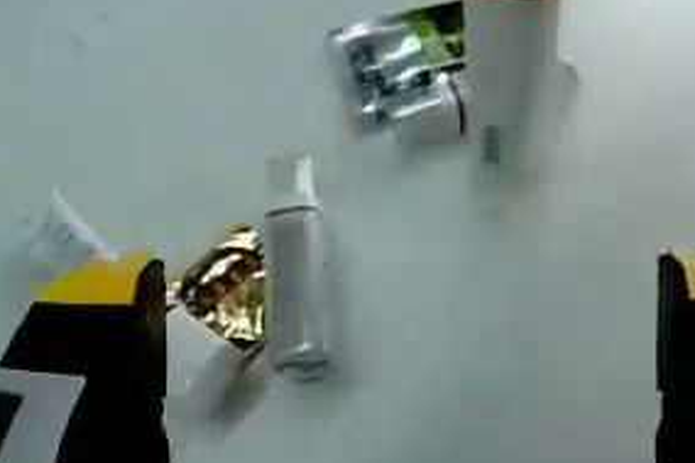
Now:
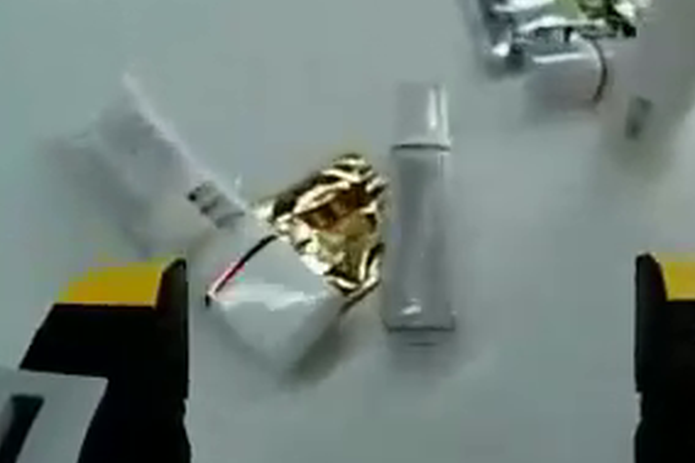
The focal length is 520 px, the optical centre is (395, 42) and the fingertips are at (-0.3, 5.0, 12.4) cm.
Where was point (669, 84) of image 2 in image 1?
[507, 107]
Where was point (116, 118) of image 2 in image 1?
[46, 227]
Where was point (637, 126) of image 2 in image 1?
[493, 151]
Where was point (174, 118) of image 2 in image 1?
[93, 222]
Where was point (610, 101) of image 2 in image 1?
[471, 133]
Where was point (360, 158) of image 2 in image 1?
[250, 229]
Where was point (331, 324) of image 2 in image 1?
[237, 375]
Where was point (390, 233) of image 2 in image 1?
[270, 290]
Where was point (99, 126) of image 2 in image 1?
[34, 236]
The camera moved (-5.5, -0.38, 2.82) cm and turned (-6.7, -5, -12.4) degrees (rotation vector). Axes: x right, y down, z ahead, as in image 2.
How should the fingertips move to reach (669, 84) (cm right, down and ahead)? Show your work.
Match in image 1: (507, 107)
Lens distortion: too large to triangulate
Depth by eye ~ 21.1 cm
Right of the camera ~ 12.3 cm
Down from the camera ~ 1.9 cm
Offset = (right, down, depth) - fingertips = (12.3, 1.9, 21.1) - (-0.3, 5.0, 12.4) = (12.6, -3.1, 8.7) cm
Between the fingers? no
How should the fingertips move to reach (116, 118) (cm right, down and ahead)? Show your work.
Match in image 1: (46, 227)
Lens distortion: too large to triangulate
Depth by eye ~ 23.4 cm
Right of the camera ~ -14.2 cm
Down from the camera ~ 3.9 cm
Offset = (right, down, depth) - fingertips = (-14.2, 3.9, 23.4) - (-0.3, 5.0, 12.4) = (-13.9, -1.1, 11.0) cm
Between the fingers? no
